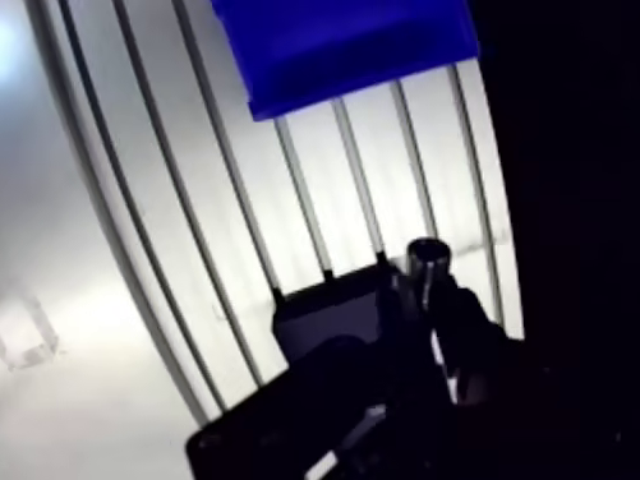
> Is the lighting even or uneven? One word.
Uneven
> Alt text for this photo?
A dark robot gripper hovers over a bright, grooved surface near a container.
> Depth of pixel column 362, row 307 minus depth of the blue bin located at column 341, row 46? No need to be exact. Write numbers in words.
seventy-five millimetres
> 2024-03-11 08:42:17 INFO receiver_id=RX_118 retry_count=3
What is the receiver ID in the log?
The receiver ID is RX_118.
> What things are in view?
A blue bin, a pale surface with dark parallel grooves, and a black gripper are in view.
